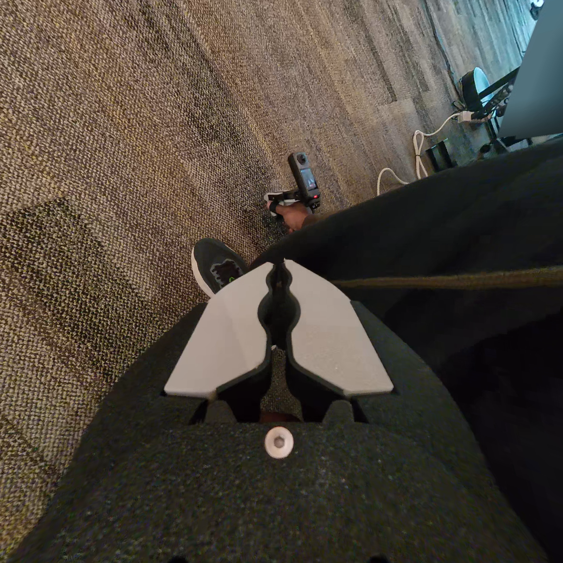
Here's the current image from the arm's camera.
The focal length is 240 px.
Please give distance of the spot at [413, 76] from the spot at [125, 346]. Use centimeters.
About 186.5 cm, straight-line.
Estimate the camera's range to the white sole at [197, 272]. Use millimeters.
Roughly 555 mm from the viewpoint.
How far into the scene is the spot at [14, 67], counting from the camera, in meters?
Maybe 0.445 m.
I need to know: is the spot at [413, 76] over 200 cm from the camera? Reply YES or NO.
NO
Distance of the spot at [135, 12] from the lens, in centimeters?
About 57.7 cm.
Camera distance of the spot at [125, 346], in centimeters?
Its depth is about 47.6 cm.
